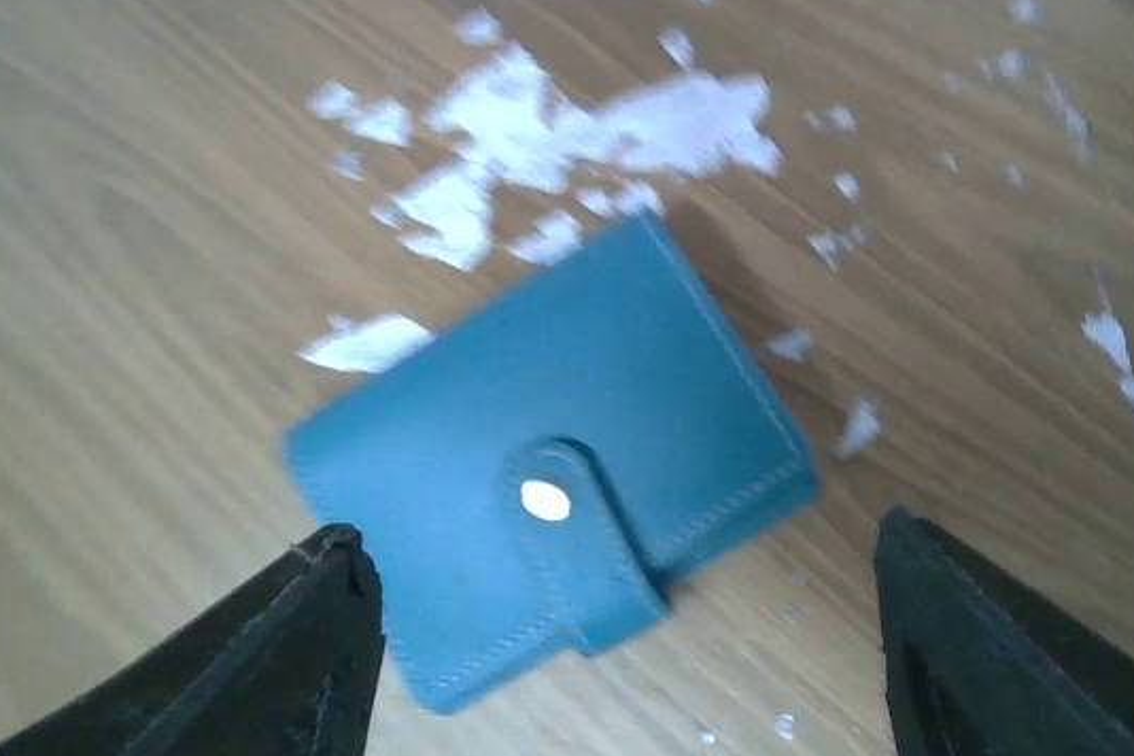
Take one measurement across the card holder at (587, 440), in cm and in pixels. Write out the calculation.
Real size ≈ 7.8 cm
Edge pixels: (457, 326), (647, 628)
Size in the image = √((647 − 457)² + (628 − 326)²) = 357 px
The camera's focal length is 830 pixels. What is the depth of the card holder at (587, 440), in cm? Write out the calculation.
Distance = focal length × real size ÷ size in the image = 830 × 7.8 ÷ 357 = 18.1 cm
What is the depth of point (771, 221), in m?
0.21
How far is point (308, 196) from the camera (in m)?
0.23
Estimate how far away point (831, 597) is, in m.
0.18
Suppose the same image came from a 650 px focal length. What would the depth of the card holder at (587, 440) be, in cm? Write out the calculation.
Distance = focal length × real size ÷ size in the image = 650 × 7.8 ÷ 357 = 14.2 cm
